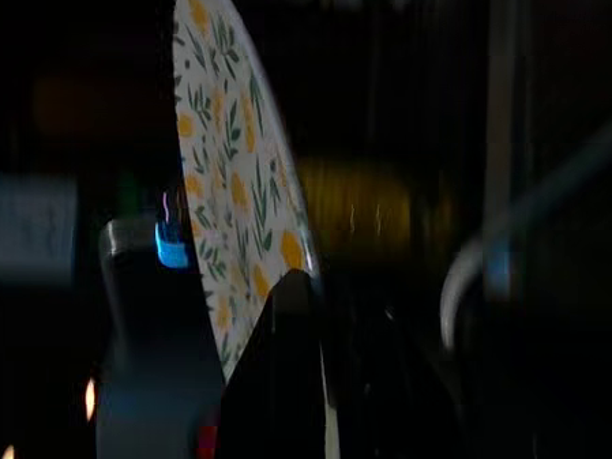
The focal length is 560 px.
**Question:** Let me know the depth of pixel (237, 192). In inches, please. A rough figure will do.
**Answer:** 7

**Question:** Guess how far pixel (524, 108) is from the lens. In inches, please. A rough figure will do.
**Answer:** 16

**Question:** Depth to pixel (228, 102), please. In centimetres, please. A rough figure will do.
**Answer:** 16

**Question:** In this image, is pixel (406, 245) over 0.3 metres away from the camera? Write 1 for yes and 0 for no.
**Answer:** 1

